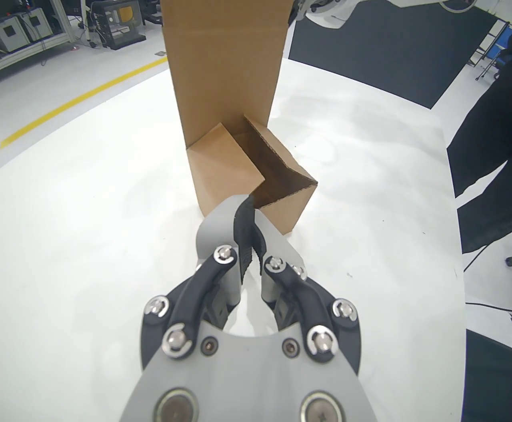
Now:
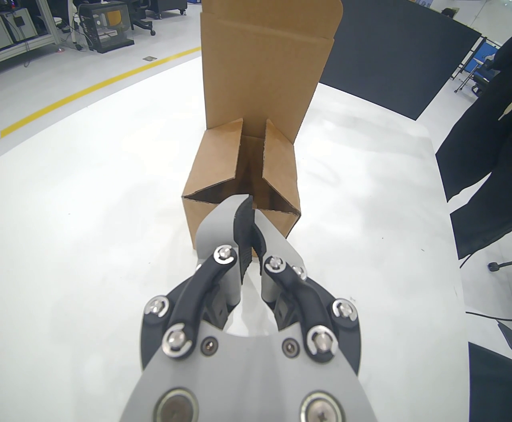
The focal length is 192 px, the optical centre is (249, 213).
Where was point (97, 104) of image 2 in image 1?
[111, 100]
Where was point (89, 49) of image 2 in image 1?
[103, 46]
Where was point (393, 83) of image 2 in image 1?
[407, 71]
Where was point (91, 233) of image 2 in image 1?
[108, 216]
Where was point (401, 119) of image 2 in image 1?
[412, 108]
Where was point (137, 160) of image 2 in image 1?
[149, 150]
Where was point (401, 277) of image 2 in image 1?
[401, 261]
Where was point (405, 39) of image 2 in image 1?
[419, 26]
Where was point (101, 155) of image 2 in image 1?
[117, 146]
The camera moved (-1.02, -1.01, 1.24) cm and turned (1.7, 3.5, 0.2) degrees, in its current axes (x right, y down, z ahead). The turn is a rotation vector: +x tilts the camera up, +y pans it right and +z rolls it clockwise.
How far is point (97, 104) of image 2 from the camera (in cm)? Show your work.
In image 1: (111, 100)
Lens distortion: too large to triangulate
Depth ≈ 30.7 cm
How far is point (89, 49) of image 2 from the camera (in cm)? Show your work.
In image 1: (103, 46)
Lens distortion: too large to triangulate
Depth ≈ 193.4 cm
